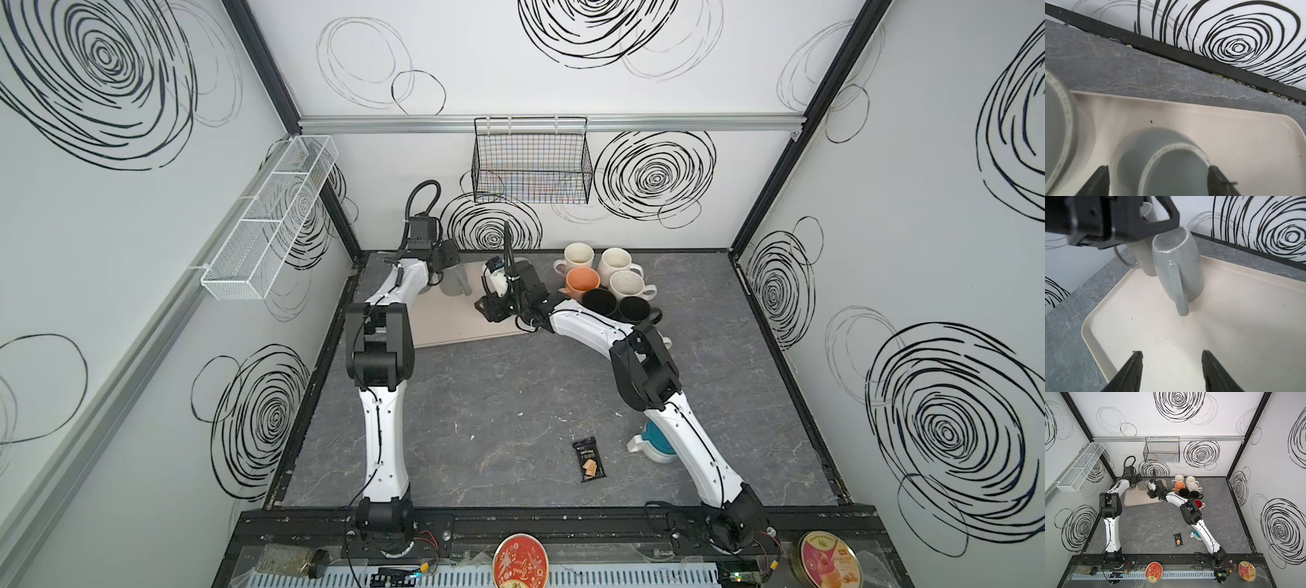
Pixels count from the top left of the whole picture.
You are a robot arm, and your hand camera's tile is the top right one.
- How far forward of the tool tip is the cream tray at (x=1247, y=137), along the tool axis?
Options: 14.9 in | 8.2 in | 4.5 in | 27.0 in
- 4.5 in
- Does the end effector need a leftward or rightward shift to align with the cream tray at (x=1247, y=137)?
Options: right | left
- right
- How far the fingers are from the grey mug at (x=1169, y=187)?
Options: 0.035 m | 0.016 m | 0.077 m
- 0.016 m
